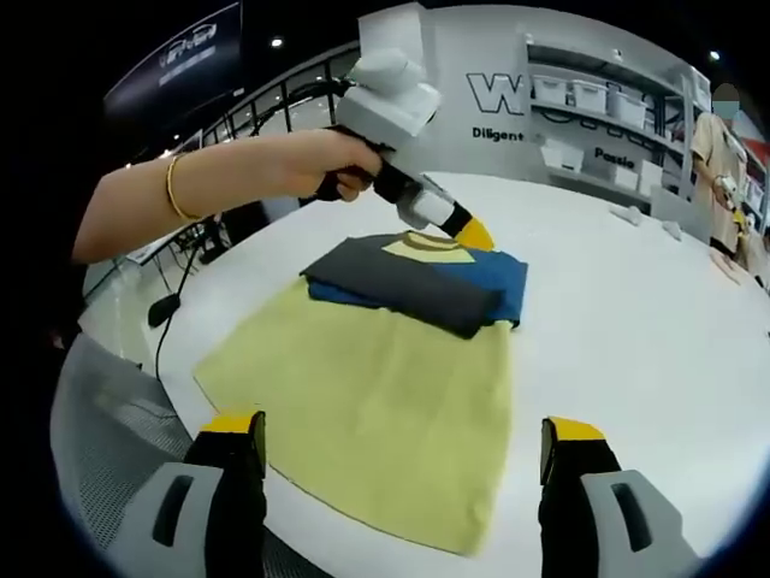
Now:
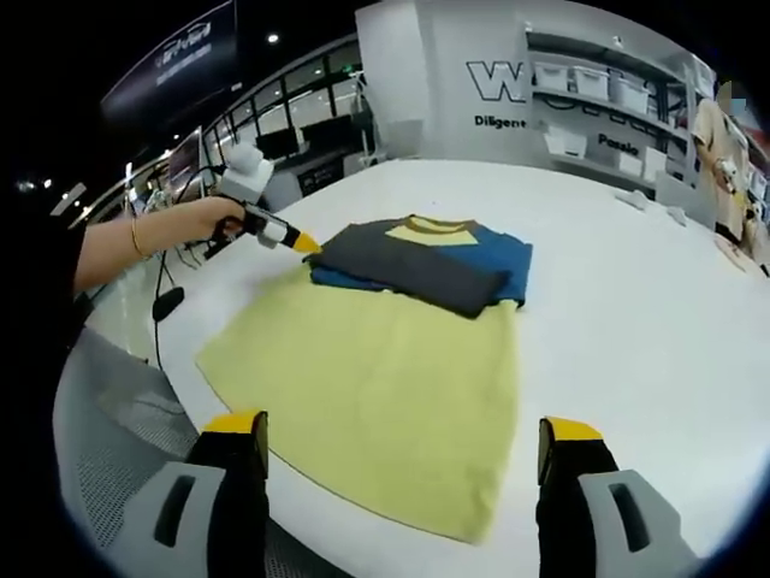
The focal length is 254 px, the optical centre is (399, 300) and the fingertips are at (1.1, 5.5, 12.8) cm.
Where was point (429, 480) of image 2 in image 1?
[424, 495]
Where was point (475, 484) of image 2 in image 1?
[470, 500]
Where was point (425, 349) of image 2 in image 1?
[421, 368]
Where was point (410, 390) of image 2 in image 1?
[406, 408]
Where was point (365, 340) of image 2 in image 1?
[362, 357]
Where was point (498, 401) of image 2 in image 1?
[493, 420]
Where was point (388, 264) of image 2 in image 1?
[384, 280]
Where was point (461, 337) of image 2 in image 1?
[457, 357]
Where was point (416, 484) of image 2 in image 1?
[412, 499]
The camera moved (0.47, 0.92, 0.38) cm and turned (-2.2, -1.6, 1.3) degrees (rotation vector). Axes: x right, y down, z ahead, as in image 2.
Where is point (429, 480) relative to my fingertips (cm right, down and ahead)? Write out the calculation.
Match in image 1: (424, 495)
Lens distortion: too large to triangulate
Estimated depth ≈ 14.7 cm
Right of the camera ≈ 2.1 cm
Down from the camera ≈ 12.8 cm
From the fingertips = (right, down, depth) - fingertips = (2.1, 12.8, 14.7) - (1.1, 5.5, 12.8) = (1.0, 7.3, 1.9) cm
Would closing now pinch that exact spot? no
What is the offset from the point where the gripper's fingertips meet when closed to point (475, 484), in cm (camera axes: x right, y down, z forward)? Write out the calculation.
Match in image 1: (470, 500)
Lens distortion: too large to triangulate
Estimated depth ≈ 13.9 cm
Right of the camera ≈ 5.4 cm
Down from the camera ≈ 13.0 cm
From the fingertips = (right, down, depth) - fingertips = (5.4, 13.0, 13.9) - (1.1, 5.5, 12.8) = (4.3, 7.5, 1.1) cm
Would closing now pinch that exact spot? no
